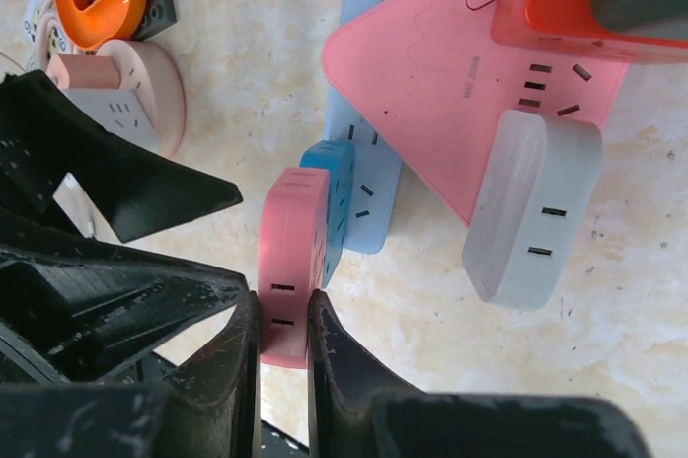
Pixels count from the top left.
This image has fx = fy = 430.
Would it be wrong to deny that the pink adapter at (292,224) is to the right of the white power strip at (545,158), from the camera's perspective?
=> no
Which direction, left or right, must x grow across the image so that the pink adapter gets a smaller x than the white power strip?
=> right
